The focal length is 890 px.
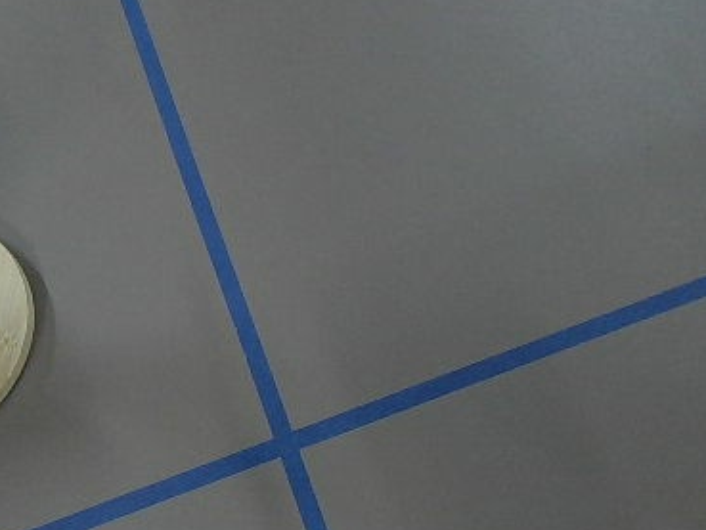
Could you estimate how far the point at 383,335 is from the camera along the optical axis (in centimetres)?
45.7

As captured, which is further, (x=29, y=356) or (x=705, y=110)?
(x=705, y=110)

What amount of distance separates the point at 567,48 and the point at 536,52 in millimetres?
17

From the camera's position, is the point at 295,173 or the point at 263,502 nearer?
the point at 263,502

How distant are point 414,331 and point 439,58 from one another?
16.1 centimetres

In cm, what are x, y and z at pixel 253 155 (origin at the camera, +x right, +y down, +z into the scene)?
(-5.5, -6.0, 49.6)

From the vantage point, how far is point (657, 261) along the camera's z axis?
46.5 cm

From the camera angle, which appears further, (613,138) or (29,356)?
(613,138)

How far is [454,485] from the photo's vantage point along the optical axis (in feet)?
1.405

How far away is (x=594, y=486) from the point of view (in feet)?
1.396

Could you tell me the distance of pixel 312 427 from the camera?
0.441 meters

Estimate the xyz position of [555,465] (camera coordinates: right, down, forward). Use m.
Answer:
(0.099, 0.098, 0.430)

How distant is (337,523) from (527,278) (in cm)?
15.8

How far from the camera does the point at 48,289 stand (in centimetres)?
47.3

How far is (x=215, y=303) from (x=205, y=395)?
49 millimetres

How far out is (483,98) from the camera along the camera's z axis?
503 mm

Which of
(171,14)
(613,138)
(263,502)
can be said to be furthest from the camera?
(171,14)

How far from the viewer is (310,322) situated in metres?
0.461

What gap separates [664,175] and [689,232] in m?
0.034

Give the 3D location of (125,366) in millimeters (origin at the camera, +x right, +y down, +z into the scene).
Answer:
(-118, 52, 456)

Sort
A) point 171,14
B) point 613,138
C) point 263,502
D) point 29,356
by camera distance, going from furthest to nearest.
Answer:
1. point 171,14
2. point 613,138
3. point 29,356
4. point 263,502

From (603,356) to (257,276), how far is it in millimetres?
182

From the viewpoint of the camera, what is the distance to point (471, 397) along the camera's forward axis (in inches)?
17.46
